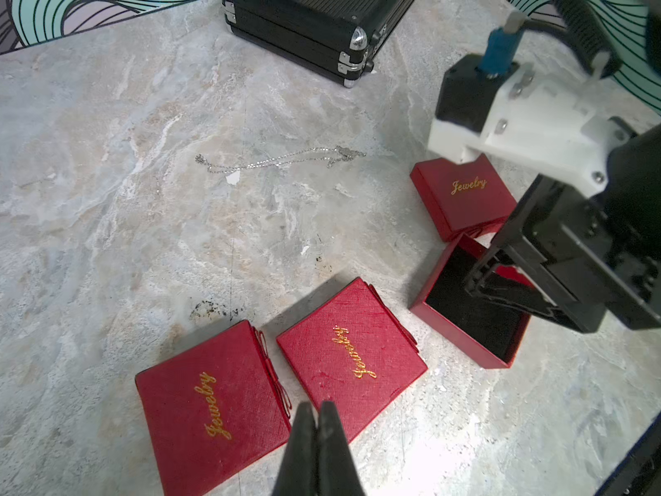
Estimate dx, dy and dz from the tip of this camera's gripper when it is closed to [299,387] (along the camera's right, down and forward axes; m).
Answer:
(-0.021, 0.057, 0.136)

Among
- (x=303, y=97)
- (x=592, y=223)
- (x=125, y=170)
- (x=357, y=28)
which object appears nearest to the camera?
(x=592, y=223)

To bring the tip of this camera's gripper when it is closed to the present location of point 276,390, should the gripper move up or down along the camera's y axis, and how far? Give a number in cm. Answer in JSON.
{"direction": "down", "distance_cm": 4.5}

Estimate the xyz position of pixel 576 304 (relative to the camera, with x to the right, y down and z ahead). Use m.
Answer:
(0.143, 0.031, 0.171)

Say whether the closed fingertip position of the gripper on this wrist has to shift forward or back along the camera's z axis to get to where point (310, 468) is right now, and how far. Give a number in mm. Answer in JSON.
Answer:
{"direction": "back", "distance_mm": 28}

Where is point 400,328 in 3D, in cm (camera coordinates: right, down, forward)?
(5.6, 6.1, 22.7)

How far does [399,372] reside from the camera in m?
0.212

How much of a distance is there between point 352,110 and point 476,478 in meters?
0.374

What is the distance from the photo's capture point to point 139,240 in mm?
262

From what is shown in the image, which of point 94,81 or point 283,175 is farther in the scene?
point 94,81

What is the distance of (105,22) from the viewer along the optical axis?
1.278 ft

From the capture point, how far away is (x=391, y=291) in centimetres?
27.4

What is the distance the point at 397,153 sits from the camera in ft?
1.131

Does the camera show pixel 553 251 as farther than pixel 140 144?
No

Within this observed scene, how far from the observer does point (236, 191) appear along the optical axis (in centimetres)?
29.7

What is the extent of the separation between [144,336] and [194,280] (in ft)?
0.194

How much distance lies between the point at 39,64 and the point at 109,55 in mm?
84

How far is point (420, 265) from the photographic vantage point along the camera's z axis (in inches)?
11.39

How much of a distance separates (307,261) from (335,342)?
8.7cm

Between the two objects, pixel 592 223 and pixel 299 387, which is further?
pixel 299 387

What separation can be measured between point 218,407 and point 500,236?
221 mm

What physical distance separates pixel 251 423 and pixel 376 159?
0.282 meters

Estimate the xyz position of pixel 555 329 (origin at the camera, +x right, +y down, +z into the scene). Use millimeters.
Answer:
(215, 74, 279)

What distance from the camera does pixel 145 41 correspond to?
37.5 centimetres

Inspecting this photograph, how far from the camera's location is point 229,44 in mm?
390

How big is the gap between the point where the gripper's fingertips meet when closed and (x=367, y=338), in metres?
0.130

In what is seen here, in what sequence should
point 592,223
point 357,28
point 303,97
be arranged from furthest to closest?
1. point 303,97
2. point 357,28
3. point 592,223
